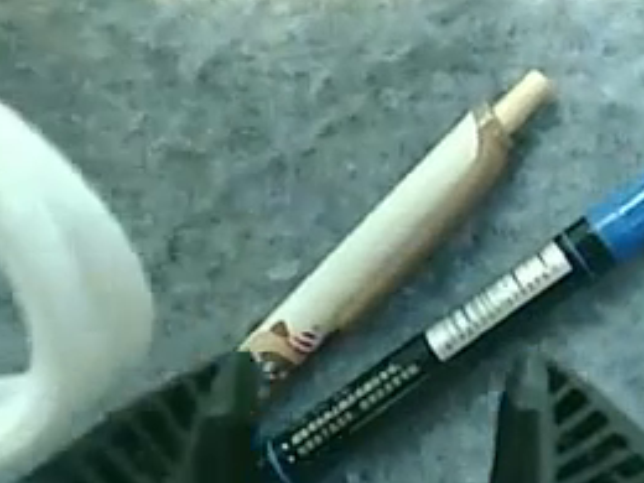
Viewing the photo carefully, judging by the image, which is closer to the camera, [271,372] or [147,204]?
[271,372]

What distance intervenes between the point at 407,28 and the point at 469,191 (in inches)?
1.57

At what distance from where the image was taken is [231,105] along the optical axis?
23.4cm

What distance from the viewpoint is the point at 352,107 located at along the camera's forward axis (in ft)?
0.732

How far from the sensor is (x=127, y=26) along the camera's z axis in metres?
0.248

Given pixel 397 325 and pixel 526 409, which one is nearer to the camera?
pixel 526 409

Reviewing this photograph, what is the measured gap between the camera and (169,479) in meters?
0.108

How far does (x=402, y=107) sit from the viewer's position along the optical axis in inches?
8.62

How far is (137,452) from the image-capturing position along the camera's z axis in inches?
4.37

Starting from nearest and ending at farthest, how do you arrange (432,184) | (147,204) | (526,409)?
(526,409), (432,184), (147,204)

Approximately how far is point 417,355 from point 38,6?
12.7 centimetres

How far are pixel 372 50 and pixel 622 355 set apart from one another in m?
0.078

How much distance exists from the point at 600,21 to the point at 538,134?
2.4 centimetres

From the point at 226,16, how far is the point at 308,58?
0.075 ft

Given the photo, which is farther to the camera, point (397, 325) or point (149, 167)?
point (149, 167)

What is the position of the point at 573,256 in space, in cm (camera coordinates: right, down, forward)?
(4.3, 0.3, 19.1)

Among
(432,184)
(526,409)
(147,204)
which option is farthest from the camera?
(147,204)

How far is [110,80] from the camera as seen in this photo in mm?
247

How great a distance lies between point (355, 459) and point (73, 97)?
0.340ft

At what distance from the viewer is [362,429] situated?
0.202 meters

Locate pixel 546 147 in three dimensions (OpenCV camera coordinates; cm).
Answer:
(4.2, -1.7, 20.6)

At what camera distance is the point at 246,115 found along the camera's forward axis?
0.232 m

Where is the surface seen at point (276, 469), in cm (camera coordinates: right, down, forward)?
(-0.8, 4.1, 20.4)
